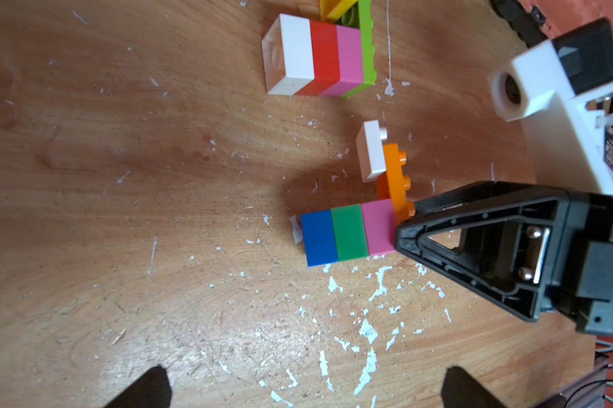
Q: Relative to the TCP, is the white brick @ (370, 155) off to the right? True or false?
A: True
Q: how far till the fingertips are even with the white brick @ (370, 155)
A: 11.5 centimetres
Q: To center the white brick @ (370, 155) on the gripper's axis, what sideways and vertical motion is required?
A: Right: 4.2 centimetres, up: 4.3 centimetres
